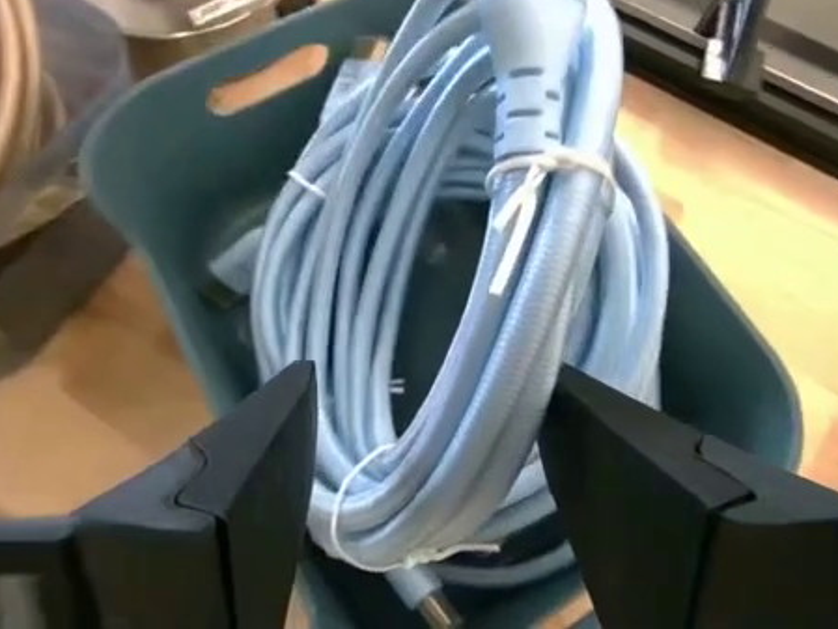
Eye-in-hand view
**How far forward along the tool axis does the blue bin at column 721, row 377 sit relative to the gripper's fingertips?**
7.0cm forward.

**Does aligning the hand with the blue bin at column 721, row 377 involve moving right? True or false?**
True

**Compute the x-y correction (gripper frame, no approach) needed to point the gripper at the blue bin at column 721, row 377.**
9.4cm right / 3.6cm down.

